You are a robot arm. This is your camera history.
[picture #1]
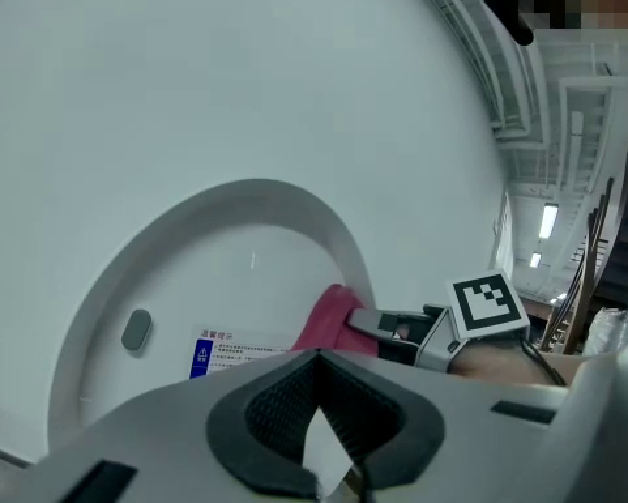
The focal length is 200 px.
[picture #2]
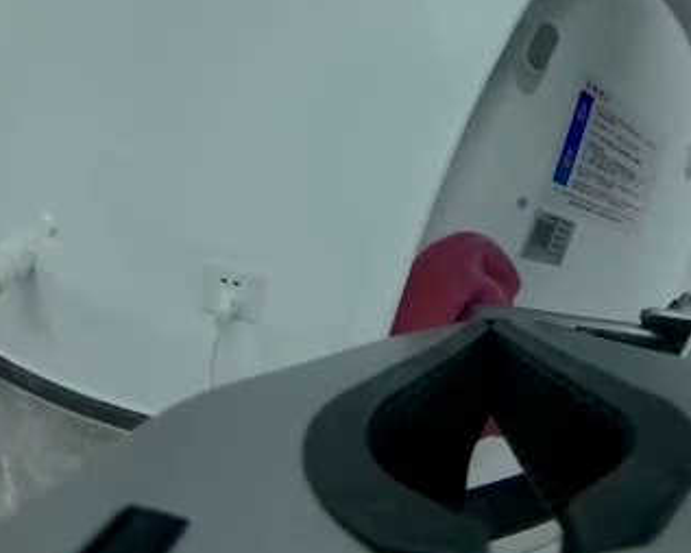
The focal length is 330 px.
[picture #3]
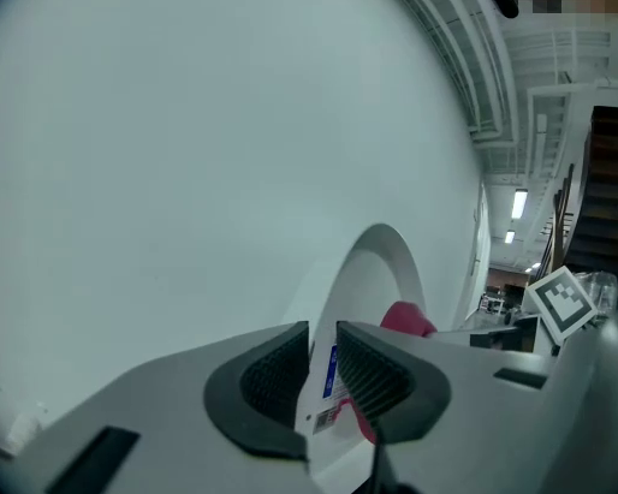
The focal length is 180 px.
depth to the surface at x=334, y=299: 0.233m
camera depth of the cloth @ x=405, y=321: 0.184m
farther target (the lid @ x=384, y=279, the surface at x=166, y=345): The lid @ x=384, y=279
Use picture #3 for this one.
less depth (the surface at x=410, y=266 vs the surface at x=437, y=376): The surface at x=437, y=376
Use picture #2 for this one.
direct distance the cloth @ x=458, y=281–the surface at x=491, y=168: 0.078m
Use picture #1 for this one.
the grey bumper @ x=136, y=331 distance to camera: 0.126m
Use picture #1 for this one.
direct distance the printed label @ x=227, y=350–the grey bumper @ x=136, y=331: 0.096m
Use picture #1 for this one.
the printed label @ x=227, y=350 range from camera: 0.191m
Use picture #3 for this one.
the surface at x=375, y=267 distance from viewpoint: 0.301m
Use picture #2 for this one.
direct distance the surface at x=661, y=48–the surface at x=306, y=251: 0.476m
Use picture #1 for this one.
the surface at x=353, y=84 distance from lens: 0.420m
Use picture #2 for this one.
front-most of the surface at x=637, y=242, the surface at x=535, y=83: The surface at x=535, y=83
